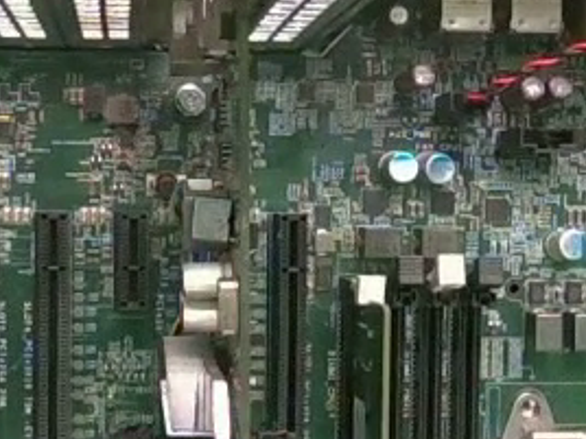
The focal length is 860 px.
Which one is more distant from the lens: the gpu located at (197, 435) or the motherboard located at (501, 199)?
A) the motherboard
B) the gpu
A

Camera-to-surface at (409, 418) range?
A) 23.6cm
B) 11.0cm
A

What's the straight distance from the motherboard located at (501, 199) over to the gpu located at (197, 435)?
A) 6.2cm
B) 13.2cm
B

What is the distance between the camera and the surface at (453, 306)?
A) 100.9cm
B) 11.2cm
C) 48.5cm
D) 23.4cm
D

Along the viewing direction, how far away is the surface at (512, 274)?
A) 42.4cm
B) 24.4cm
B

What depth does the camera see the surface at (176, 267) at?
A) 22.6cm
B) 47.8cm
A

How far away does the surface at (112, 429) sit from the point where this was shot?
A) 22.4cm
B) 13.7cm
A

